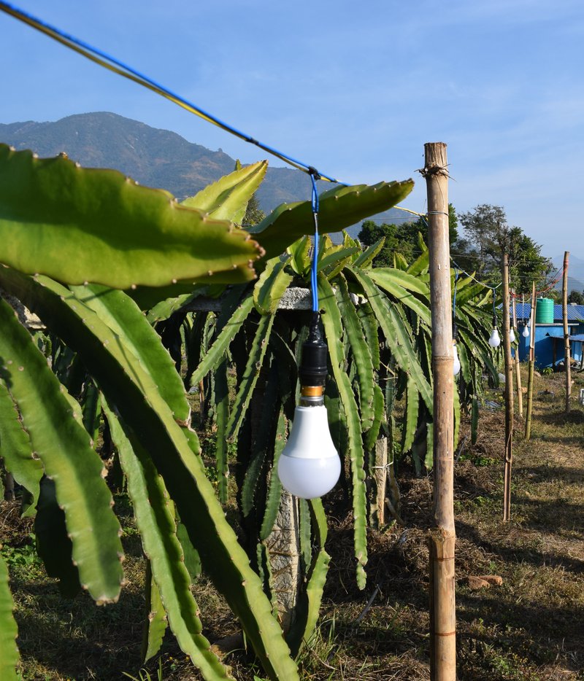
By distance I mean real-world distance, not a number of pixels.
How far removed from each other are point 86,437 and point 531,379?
7315 mm

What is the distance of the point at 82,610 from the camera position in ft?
12.1

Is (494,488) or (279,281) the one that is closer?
(279,281)

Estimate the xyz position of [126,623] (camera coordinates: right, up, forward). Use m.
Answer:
(-0.93, -1.60, 3.51)

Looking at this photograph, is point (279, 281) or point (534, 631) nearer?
point (279, 281)

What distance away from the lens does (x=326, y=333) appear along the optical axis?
224cm

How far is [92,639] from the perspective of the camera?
3350 millimetres

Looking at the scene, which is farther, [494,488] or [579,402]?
[579,402]

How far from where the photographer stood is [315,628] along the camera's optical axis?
3.05 metres

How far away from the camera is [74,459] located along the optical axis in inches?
36.4

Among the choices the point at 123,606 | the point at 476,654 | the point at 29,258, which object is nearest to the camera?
the point at 29,258

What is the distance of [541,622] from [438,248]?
104 inches

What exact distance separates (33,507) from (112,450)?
1.98 meters

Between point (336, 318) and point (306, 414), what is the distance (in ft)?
3.29

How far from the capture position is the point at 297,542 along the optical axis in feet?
9.44

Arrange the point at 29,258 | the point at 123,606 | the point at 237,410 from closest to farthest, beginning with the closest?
the point at 29,258 < the point at 237,410 < the point at 123,606

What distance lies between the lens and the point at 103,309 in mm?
1068

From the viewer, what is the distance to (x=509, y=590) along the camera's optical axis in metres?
3.86

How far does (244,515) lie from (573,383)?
12203 millimetres

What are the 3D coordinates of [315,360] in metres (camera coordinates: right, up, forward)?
(0.05, -0.04, 1.33)

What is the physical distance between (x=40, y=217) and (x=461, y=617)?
3.52 metres

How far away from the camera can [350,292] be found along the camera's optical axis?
8.63 feet

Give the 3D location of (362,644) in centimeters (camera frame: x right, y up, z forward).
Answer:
(36, -156, 318)
